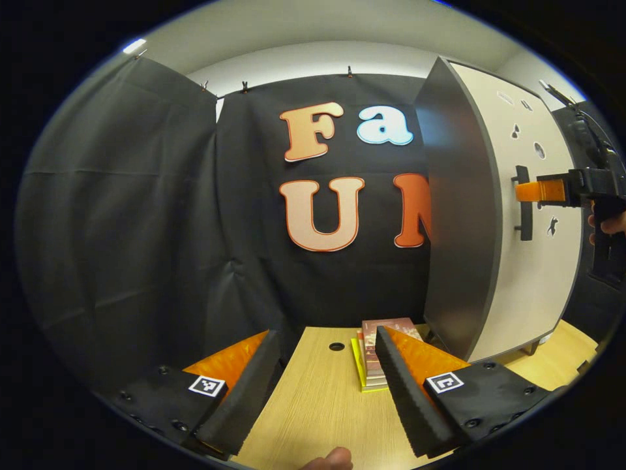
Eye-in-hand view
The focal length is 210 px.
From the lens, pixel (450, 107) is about 12.9 inches away.
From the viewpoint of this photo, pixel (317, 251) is 33.7 inches away.
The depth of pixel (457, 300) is 15.7 inches.
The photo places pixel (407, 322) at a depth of 24.3 inches.
